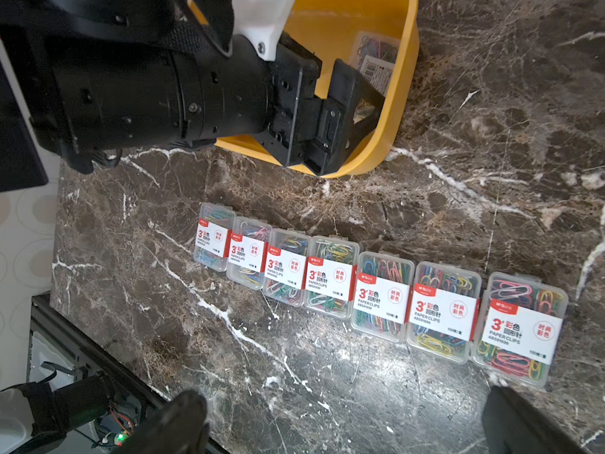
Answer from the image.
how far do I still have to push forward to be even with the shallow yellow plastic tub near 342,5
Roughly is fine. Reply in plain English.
The forward offset of the shallow yellow plastic tub near 342,5 from the gripper's fingertips along the gripper's axis is 28 centimetres.
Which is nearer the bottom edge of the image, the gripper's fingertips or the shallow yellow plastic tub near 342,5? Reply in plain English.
The gripper's fingertips are nearer the bottom of the image than the shallow yellow plastic tub near 342,5.
